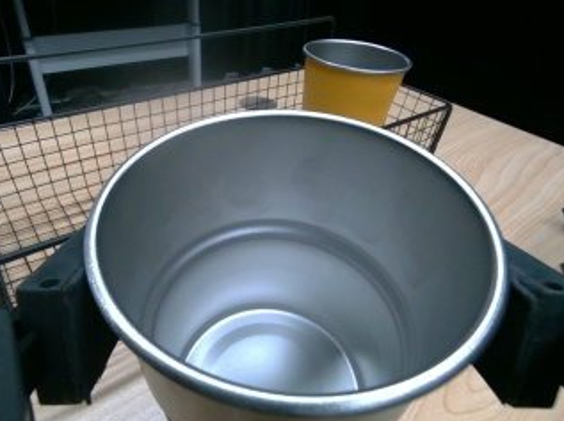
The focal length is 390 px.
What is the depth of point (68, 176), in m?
0.344
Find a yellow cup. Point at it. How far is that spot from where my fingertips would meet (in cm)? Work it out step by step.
Where the fingertips would meet: pixel (271, 239), depth ~ 11.4 cm
Yellow cup: pixel (354, 70), depth ~ 27.4 cm
Forward = object depth - fingertip depth = 27.4 - 11.4 = 16.0 cm
Right of the fingertips ~ 7.3 cm
Down from the fingertips ~ -11.0 cm
Total distance = sqrt(forward**2 + right**2 + down**2) = sqrt(16.0**2 + 7.3**2 + (-11.0)**2) = 20.7 cm
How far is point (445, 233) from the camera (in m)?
0.080
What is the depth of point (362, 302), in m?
0.105
